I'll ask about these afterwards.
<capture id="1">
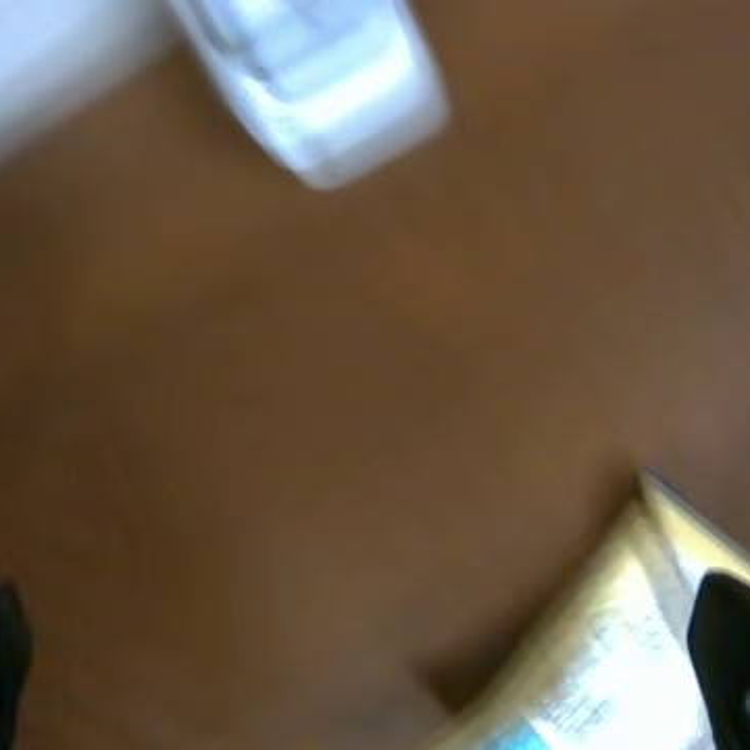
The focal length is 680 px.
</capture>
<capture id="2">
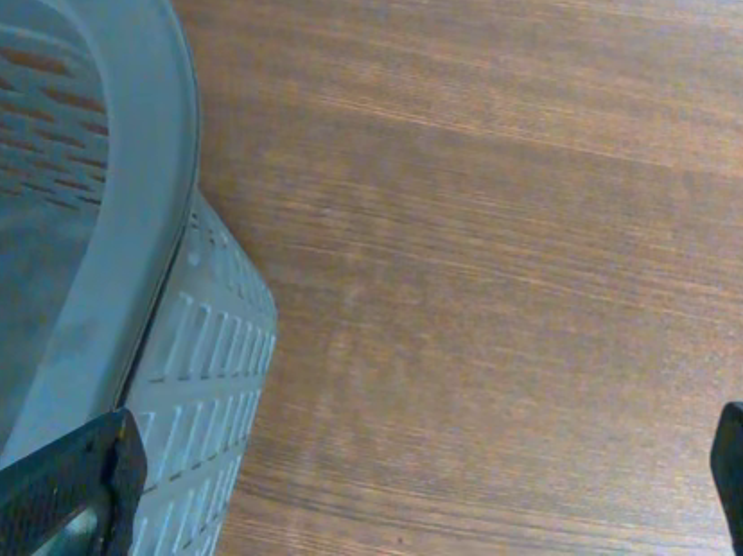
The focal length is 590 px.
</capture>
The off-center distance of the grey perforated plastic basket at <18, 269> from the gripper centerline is 273 mm to the left.
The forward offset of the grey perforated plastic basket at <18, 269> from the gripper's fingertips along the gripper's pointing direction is 259 mm.
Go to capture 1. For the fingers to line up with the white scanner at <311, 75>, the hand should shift 26 mm to the left.
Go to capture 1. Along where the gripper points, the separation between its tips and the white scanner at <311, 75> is 285 mm.
